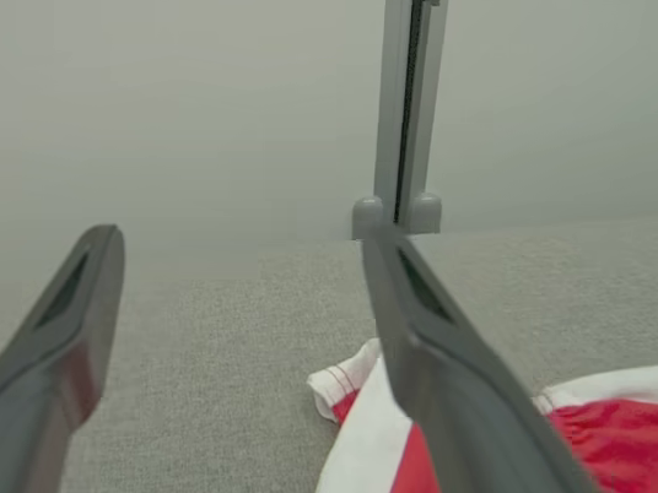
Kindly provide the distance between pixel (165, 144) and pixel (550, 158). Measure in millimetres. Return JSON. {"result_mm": 471}
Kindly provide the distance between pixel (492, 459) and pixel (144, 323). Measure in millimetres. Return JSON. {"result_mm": 298}
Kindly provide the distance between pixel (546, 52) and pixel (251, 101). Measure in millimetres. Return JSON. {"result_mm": 340}
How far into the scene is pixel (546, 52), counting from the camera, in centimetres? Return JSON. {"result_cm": 69.8}
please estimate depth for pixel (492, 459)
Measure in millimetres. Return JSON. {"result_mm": 69}
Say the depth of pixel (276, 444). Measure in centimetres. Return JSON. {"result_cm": 26.1}
